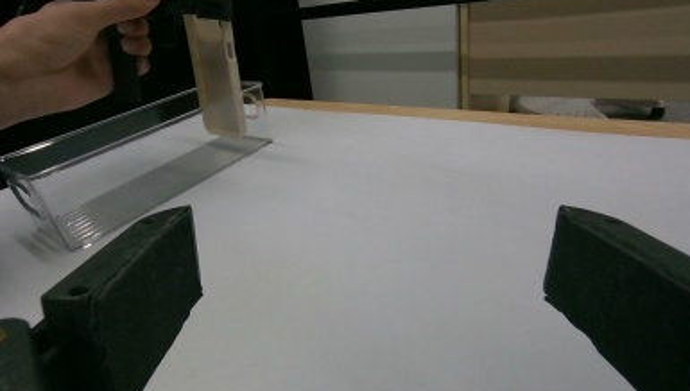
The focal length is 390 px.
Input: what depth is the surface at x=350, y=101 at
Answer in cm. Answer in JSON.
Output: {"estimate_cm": 184.1}
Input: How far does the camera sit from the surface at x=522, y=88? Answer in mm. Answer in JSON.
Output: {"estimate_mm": 1415}
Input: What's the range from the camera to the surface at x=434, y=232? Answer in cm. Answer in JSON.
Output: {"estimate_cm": 27.8}
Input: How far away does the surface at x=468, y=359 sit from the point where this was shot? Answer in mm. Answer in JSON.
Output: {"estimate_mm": 186}
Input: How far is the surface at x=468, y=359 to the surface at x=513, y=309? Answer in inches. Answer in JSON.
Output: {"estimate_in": 1.6}
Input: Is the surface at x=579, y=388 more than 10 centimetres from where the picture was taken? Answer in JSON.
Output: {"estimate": true}
